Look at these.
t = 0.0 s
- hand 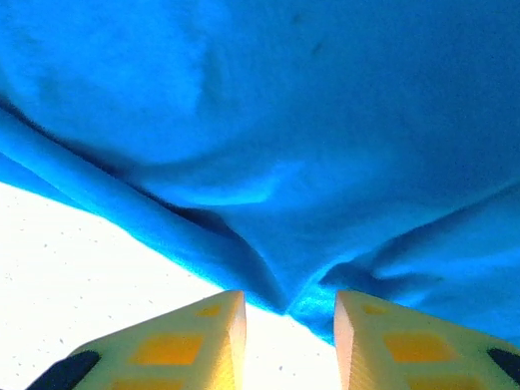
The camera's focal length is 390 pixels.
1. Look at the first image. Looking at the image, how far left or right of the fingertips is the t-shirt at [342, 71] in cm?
right: 2.0
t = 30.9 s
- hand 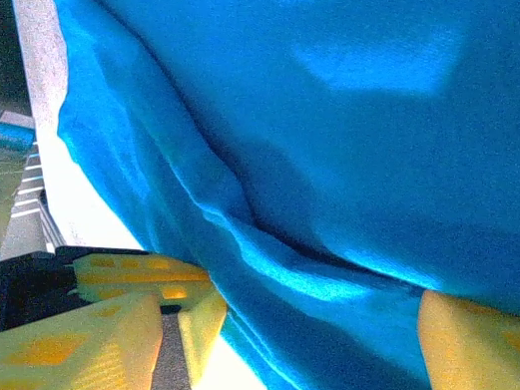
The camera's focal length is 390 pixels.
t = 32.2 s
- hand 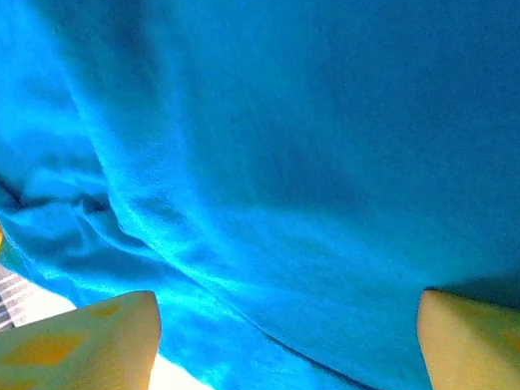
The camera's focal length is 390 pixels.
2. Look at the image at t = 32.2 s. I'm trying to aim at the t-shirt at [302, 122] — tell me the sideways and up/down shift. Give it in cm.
right: 0.3, up: 4.0
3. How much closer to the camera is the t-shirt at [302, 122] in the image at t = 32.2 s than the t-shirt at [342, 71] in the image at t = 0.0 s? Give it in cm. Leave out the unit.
4.8
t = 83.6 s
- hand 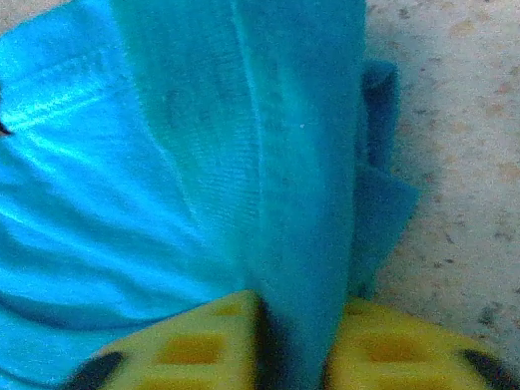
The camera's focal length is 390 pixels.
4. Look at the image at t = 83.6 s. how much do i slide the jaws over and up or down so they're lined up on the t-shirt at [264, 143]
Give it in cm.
left: 0.5, up: 4.2
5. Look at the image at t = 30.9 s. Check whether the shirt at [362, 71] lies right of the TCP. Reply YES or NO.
YES
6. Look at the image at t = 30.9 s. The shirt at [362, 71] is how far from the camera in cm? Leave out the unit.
9.3
